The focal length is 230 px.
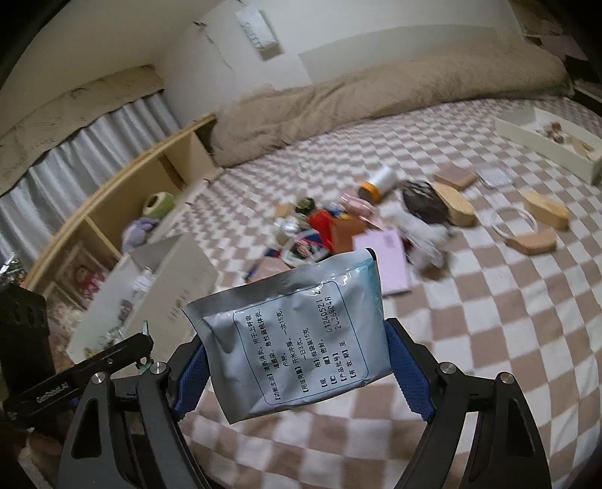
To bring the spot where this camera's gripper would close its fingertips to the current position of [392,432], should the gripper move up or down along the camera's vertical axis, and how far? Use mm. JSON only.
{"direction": "down", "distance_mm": 111}

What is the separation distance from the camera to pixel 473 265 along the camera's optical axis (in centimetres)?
22.5

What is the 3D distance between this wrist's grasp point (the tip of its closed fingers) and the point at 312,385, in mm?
41

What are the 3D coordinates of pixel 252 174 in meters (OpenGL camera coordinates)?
(-0.191, 0.321, -0.828)

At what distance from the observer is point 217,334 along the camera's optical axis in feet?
0.292

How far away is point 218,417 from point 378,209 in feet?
1.309

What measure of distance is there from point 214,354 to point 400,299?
8.54 inches

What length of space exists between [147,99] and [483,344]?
1728 millimetres

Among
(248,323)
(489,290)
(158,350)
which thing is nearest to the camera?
(248,323)

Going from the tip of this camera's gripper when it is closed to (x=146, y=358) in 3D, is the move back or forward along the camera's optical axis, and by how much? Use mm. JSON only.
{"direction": "forward", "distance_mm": 19}

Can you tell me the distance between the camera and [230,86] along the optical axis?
3.336ft

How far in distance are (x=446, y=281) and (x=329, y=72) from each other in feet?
3.914

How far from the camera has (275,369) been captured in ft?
0.308

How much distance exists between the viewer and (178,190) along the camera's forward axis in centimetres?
113.3

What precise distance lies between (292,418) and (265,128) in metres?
1.034

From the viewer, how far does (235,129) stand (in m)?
0.945

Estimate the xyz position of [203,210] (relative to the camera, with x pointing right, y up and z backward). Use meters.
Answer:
(-0.355, 0.174, -0.764)

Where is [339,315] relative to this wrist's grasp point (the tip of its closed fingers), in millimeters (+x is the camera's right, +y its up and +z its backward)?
(14, 13, 34)

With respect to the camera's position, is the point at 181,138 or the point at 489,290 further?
the point at 181,138

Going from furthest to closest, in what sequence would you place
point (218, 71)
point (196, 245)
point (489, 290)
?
point (218, 71) > point (196, 245) > point (489, 290)

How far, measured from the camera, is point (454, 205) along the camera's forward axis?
0.270m

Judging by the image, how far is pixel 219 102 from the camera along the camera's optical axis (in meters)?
1.093

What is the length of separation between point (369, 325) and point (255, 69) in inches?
54.62

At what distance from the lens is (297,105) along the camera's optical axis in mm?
871

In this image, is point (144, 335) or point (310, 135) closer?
point (144, 335)

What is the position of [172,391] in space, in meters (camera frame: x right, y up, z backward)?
(-0.045, -0.045, -0.061)
